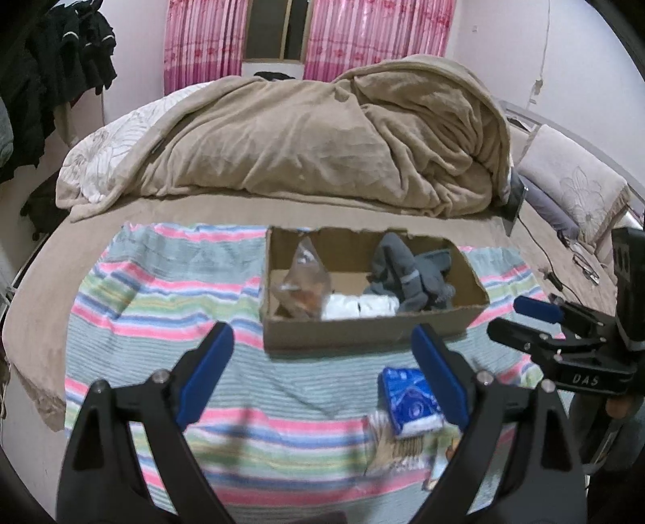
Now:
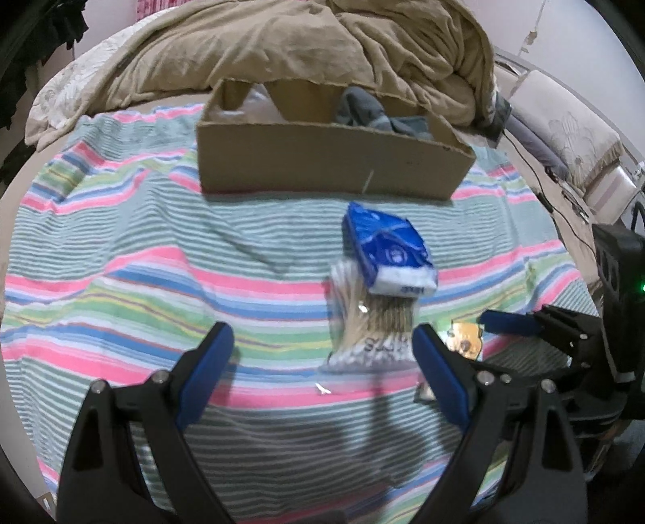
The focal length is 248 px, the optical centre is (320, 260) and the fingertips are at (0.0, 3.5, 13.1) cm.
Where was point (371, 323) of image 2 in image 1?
[394, 451]
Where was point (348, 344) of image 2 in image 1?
[378, 463]
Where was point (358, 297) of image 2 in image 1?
[387, 437]
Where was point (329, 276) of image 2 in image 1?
[366, 416]
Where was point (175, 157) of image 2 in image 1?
[228, 295]
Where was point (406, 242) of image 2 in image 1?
[424, 393]
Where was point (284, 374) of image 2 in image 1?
[334, 482]
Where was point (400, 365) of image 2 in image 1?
[413, 471]
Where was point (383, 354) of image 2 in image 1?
[401, 468]
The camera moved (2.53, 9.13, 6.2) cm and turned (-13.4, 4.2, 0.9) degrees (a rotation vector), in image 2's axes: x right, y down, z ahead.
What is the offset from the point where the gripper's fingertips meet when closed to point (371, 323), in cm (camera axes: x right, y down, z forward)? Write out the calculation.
In image 1: (394, 451)
Lens distortion: too large to triangulate
Depth: about 14.2 cm
Right of the camera: about 3.0 cm
Down from the camera: about 3.8 cm
Offset = (right, down, depth) - fingertips = (3.0, 3.8, 14.2) - (0.0, 3.5, 13.1) = (3.0, 0.3, 1.1) cm
Between the fingers? maybe
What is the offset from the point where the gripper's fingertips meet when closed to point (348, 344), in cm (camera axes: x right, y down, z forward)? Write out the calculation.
In image 1: (378, 463)
Lens distortion: too large to triangulate
Depth: about 14.2 cm
Right of the camera: about 1.7 cm
Down from the camera: about 5.0 cm
Offset = (right, down, depth) - fingertips = (1.7, 5.0, 14.2) - (0.0, 3.5, 13.1) = (1.7, 1.5, 1.1) cm
Between the fingers? maybe
